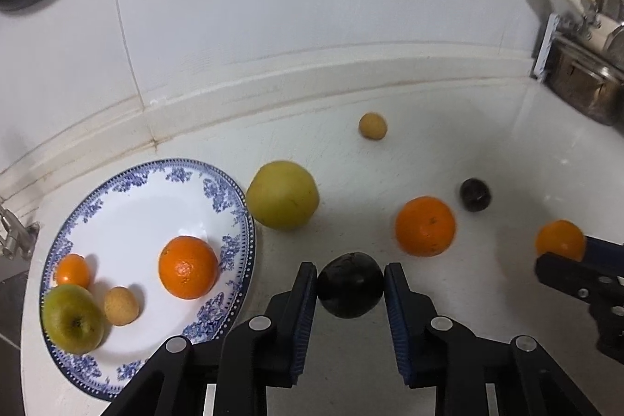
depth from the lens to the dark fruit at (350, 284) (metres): 0.109
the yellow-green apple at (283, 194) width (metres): 0.046
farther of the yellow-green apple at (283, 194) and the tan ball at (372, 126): tan ball
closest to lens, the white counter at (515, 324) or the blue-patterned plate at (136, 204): white counter
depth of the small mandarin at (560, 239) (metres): 0.131
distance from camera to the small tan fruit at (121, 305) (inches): 5.0
